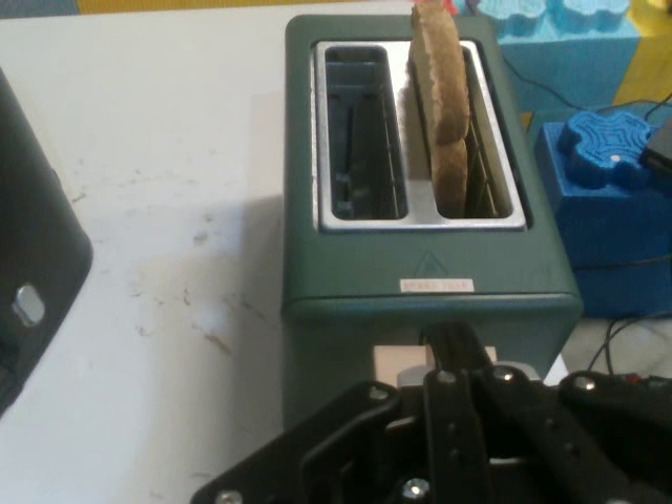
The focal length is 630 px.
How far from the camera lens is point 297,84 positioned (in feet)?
1.13

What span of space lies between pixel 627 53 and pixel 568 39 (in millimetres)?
125

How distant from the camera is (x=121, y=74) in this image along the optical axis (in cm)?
58.6

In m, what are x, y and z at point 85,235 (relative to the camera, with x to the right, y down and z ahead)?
(-0.176, -0.011, 0.449)

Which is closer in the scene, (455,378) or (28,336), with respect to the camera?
(455,378)

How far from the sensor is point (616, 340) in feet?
3.52

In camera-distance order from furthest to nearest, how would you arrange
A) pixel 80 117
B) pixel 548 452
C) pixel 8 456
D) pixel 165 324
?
pixel 80 117 → pixel 165 324 → pixel 8 456 → pixel 548 452

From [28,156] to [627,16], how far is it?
1.07m

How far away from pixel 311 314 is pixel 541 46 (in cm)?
94.9

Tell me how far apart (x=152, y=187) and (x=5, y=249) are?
0.518 ft

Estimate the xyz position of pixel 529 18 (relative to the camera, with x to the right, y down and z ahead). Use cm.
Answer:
(31.1, -37.7, 103.5)

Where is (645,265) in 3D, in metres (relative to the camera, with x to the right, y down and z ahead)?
(0.461, 0.021, 0.959)

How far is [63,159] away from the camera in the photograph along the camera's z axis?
1.693 ft

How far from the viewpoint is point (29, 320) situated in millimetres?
385

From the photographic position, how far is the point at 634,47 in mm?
1099

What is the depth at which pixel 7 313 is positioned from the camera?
36.6 centimetres

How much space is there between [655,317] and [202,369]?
0.94m

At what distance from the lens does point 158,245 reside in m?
0.47

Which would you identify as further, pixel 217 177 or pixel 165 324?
pixel 217 177

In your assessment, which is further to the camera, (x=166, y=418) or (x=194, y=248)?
(x=194, y=248)

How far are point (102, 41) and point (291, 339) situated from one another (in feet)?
1.53

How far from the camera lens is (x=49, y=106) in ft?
1.82

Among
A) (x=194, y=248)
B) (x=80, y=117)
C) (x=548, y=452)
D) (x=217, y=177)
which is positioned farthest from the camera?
(x=80, y=117)
